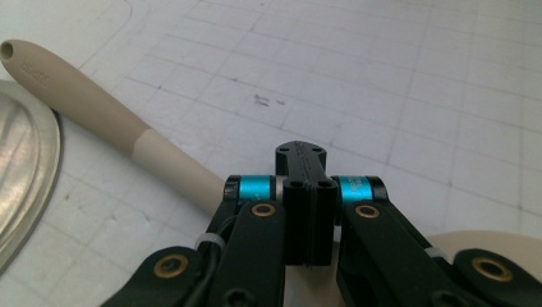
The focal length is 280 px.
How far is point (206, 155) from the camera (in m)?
0.123
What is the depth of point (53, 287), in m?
0.099
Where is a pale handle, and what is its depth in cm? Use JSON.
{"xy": [51, 79], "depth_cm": 12.7}
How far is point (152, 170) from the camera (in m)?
0.116
